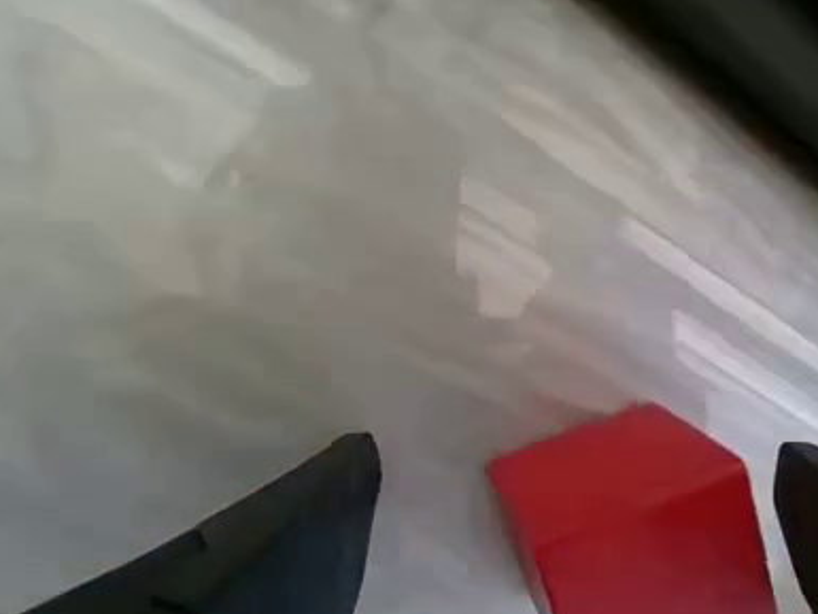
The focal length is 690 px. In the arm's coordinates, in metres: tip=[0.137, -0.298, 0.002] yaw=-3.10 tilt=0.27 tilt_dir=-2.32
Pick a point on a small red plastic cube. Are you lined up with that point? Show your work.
Small red plastic cube: pixel (640, 551)
Where the gripper would land: (570, 484)
Offset right in the image: about 0.003 m
Offset up in the image: about 0.000 m
Image right, in the arm's axes = (cos(yaw), sin(yaw)) = (cos(-3.10), sin(-3.10)) = (-0.999, -0.042)
Image up, in the arm's axes = (-sin(yaw), cos(yaw)) = (0.042, -0.999)
Move = offset right * image right + offset up * image up = 0.003 * (-0.999, -0.042) + 0.000 * (0.042, -0.999) = (-0.003, 0.000) m
New position = tip + move = (0.137, -0.298) + (-0.003, 0.000) = (0.134, -0.298) m
Length of the move = sqrt((-0.003)^2 + 0.000^2) = 0.003 m
Lined up (within 0.02 m)? 0.003 < 0.02, so yes
